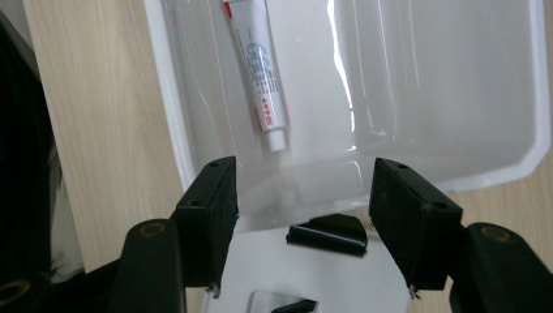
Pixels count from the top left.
1. Which is nearer to us in this shot, the tube seen at x=258, y=72 or pixel x=535, y=215?
the tube seen at x=258, y=72
2. I need the actual distance from the tube seen at x=258, y=72 to pixel x=478, y=178, not the on-screen one. I need it in metres.
0.167 m
3. i need the depth for pixel x=478, y=178
I need it in metres.
0.135 m
4. Along the viewing direction, how far away is pixel x=14, y=240? I need it in metres.
0.300 m
5. How much distance lies between pixel x=449, y=181 and pixel x=451, y=20, point to point? I need it in metres.
0.178 m
6. Quick one: depth of pixel x=227, y=279? I need it in metres.
0.235 m
